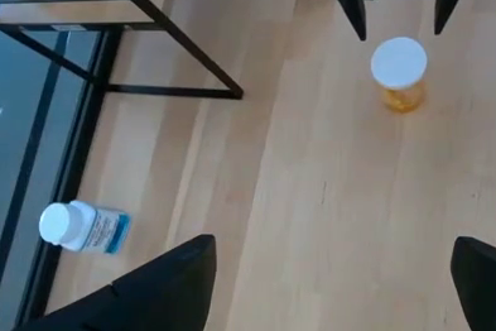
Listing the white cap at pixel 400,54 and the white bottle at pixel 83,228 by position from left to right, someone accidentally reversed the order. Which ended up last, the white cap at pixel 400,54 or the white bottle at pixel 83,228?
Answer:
the white bottle
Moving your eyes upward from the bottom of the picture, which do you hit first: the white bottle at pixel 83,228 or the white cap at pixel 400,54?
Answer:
the white bottle
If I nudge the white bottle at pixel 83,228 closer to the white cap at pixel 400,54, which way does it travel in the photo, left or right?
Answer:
right
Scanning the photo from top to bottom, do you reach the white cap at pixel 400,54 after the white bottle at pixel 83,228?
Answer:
no
